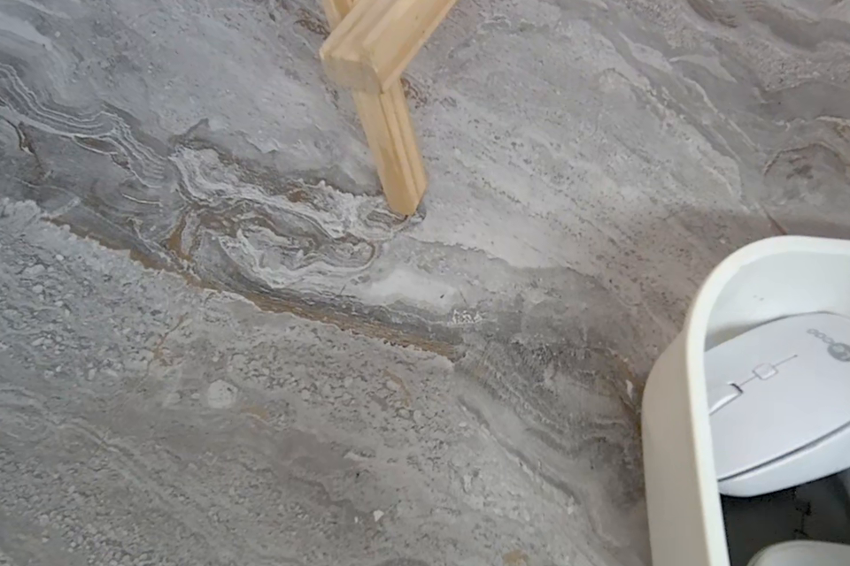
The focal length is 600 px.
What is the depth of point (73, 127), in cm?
24.0
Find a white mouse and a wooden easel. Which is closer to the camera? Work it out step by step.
White mouse: at (815, 396), depth ≈ 20.4 cm
Wooden easel: at (383, 13), depth ≈ 17.6 cm
Depths: 17.6 < 20.4
Closer to the camera: wooden easel
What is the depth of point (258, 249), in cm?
23.6
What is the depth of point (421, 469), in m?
0.218
